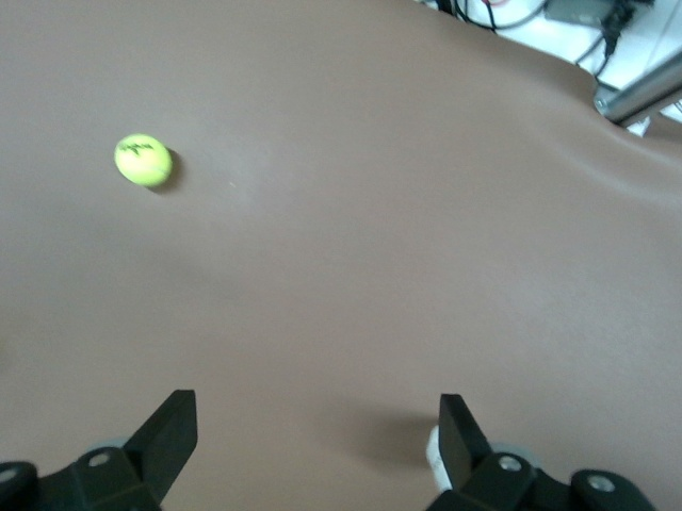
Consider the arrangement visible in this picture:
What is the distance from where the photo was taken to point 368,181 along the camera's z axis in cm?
59.0

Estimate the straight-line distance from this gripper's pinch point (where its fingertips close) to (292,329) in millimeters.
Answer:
436

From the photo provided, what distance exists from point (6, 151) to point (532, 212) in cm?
78.5

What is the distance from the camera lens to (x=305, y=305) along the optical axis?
1.947 feet

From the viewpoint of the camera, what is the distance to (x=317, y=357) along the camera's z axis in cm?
59.1

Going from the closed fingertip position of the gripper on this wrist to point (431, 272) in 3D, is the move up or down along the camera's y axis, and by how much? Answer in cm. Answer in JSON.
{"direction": "up", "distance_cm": 4.5}

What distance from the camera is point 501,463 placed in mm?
107

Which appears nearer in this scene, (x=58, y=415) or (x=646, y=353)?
(x=646, y=353)

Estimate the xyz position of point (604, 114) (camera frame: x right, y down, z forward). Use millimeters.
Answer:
(361, -202, 567)

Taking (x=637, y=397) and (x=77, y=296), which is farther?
(x=77, y=296)

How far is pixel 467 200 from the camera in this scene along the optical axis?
0.581 metres

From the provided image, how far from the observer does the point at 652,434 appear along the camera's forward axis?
561 mm

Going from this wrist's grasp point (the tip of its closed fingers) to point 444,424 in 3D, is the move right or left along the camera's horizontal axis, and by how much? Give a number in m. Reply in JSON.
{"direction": "right", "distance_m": 0.045}

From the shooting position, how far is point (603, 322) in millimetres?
567

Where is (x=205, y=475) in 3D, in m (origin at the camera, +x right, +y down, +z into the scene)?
(-0.203, 0.315, 0.599)

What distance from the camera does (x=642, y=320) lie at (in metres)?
0.564

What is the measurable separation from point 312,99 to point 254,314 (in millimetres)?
323

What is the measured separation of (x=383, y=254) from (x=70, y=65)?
551mm

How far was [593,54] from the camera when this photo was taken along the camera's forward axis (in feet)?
1.867

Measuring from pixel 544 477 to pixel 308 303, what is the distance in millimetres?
496

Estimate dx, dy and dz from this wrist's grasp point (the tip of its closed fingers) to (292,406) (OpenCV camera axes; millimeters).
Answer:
(-64, 148, 428)

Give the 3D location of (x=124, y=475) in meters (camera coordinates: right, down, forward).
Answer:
(-0.055, 0.054, 0.103)

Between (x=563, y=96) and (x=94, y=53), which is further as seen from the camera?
(x=94, y=53)

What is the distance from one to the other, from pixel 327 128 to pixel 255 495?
0.542 metres

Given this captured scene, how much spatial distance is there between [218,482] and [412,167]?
0.535 metres
